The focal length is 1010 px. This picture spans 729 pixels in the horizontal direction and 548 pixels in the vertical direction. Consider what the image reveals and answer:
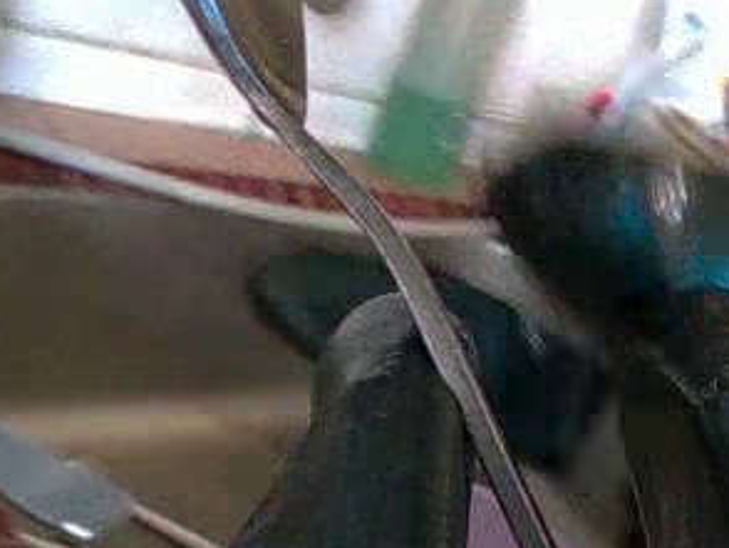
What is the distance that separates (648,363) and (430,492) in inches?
1.08

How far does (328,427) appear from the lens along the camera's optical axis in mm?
76

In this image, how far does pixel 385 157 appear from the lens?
0.65 m

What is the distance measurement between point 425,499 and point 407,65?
1.913ft

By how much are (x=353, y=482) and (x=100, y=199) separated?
1.459 feet

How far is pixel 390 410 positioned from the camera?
0.07 m

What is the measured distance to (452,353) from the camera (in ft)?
0.28

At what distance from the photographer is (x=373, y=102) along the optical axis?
0.67 meters

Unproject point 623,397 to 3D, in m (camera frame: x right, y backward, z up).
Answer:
(0.026, -0.099, -0.013)

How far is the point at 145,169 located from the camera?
1.719 feet

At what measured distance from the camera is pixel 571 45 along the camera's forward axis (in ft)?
2.43

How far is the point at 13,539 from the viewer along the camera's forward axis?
0.27m

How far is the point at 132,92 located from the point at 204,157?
0.06m

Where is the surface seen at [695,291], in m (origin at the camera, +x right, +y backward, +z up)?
(0.033, -0.096, -0.002)

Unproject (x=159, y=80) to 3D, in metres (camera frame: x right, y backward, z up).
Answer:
(-0.115, -0.581, 0.109)

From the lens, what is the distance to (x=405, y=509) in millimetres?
66
